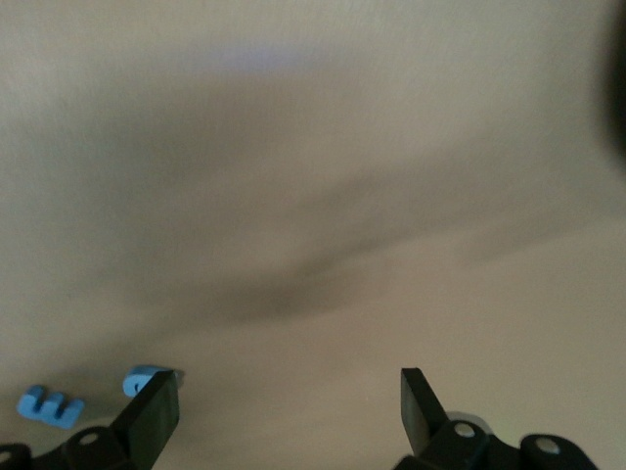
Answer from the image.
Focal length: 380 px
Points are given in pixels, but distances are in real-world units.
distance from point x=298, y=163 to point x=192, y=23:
8 centimetres
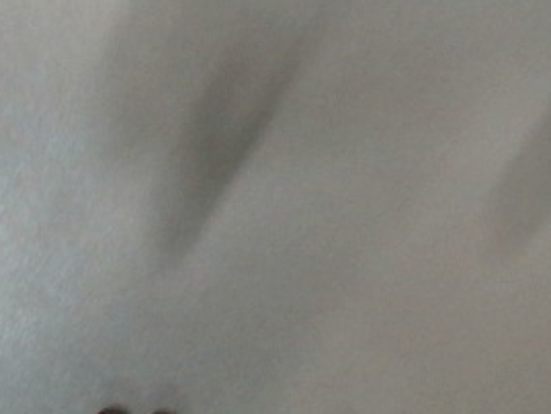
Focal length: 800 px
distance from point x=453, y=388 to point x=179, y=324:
8 centimetres
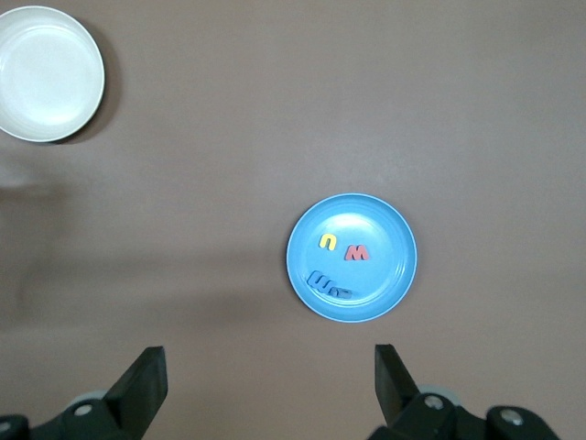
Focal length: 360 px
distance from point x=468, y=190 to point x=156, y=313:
53 centimetres
